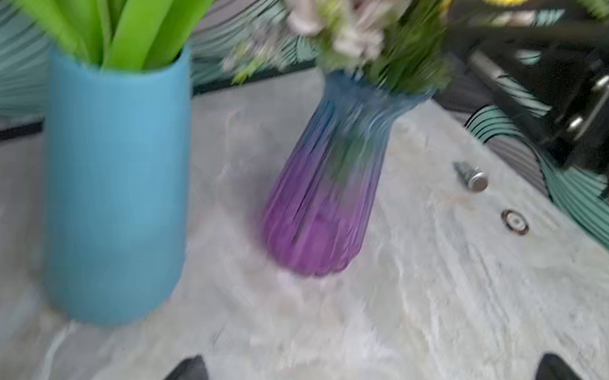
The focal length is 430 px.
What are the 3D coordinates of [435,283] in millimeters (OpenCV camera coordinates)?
(148, 95, 485)

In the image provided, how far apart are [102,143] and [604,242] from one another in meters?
0.71

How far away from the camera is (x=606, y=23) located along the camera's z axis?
155mm

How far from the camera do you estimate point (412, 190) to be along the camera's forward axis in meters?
0.57

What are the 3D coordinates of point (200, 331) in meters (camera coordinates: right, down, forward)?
(-0.082, 0.107, 0.401)

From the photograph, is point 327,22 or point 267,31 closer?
point 327,22

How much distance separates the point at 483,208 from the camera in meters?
0.58

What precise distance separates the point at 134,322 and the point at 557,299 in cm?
45.6

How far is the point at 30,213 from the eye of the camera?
1.425 ft

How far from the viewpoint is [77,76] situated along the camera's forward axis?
23.7 centimetres

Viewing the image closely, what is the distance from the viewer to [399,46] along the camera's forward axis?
0.25m

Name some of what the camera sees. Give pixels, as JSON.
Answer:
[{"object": "ring", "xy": [515, 221]}]

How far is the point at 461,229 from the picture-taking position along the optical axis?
1.791 feet

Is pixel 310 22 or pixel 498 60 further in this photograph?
pixel 310 22

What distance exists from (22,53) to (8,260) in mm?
197

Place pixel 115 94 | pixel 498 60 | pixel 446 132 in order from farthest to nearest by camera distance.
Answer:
1. pixel 446 132
2. pixel 115 94
3. pixel 498 60

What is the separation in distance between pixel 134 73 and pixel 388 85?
152 mm

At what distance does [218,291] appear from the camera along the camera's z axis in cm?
42.7
